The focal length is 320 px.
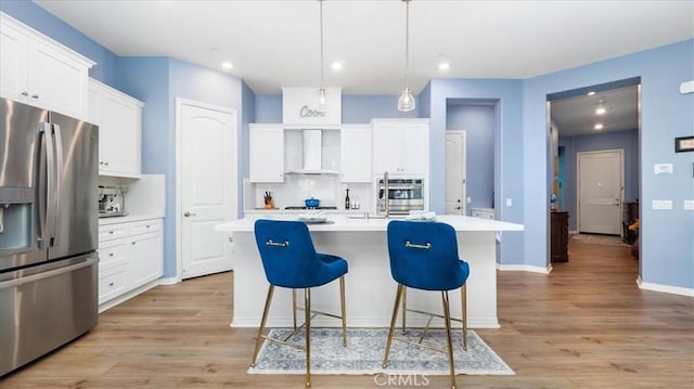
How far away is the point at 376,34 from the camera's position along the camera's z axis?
3.59 metres

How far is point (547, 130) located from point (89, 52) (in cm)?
605

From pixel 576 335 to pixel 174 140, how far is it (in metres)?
4.77

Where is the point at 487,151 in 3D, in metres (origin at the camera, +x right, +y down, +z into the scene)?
(2.56, -0.79, 5.86)

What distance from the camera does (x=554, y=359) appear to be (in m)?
2.24

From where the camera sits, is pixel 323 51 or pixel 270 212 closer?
pixel 323 51

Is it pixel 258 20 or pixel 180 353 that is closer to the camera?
pixel 180 353

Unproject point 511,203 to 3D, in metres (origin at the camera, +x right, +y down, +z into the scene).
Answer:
(2.50, 0.13, 4.89)

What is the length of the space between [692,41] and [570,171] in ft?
20.3

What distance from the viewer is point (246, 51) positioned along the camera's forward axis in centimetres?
404

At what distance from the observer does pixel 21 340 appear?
2.05 metres

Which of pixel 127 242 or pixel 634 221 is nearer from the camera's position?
pixel 127 242

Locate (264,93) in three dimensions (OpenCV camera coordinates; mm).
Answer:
(-1471, -1788, 5699)

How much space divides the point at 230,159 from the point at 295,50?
1821 mm

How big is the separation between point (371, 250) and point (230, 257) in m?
2.86

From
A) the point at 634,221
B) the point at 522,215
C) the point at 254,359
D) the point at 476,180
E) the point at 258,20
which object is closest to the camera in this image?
the point at 254,359

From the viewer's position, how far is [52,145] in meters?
2.20

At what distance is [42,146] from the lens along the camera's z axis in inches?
84.8

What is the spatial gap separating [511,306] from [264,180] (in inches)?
154

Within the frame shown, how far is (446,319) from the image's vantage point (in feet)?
6.29

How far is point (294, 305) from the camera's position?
2.49 m

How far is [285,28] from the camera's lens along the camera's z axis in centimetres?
348

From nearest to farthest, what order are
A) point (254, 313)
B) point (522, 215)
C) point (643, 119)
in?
point (254, 313) < point (643, 119) < point (522, 215)
